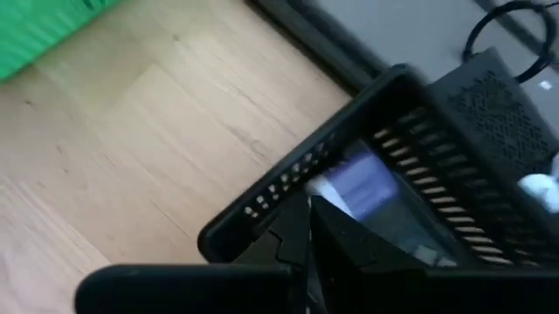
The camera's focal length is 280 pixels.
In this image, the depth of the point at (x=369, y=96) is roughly 0.11 meters.
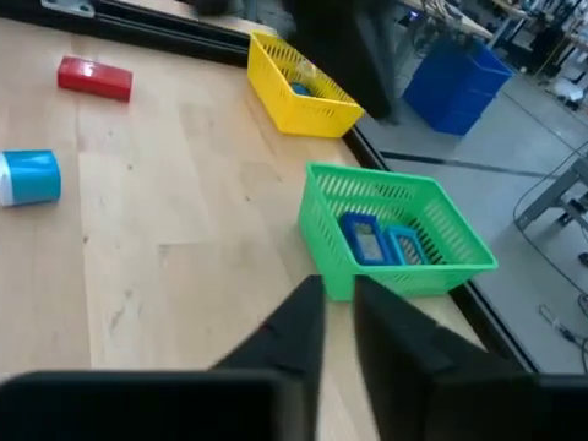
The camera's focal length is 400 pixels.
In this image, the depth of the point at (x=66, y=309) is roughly 0.23 meters.
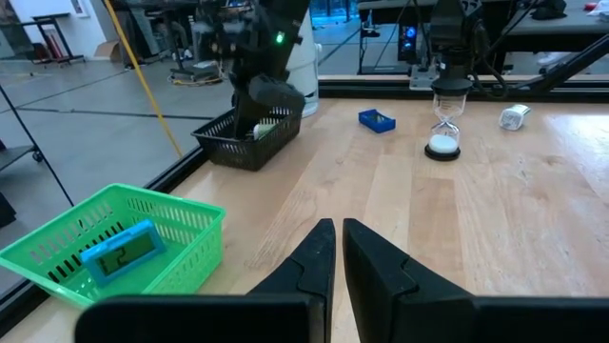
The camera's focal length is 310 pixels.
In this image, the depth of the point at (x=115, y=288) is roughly 0.27 meters.
